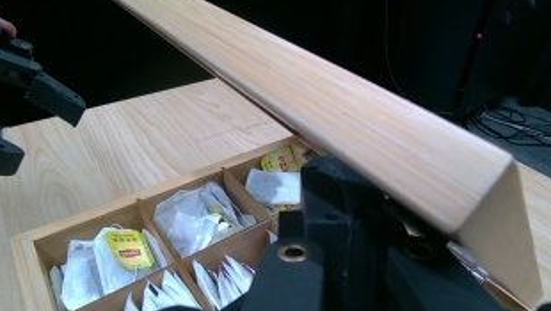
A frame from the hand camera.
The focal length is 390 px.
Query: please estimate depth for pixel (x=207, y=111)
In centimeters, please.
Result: 54.3
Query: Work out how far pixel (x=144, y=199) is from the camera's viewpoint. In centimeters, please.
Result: 28.6
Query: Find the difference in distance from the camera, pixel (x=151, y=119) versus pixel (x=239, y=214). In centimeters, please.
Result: 23.2
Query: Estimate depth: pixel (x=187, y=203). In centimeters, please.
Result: 29.2
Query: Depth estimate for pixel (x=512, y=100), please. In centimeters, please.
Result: 203.3
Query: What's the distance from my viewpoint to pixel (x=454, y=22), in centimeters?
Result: 148.7
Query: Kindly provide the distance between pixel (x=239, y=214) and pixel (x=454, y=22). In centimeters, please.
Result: 151.7
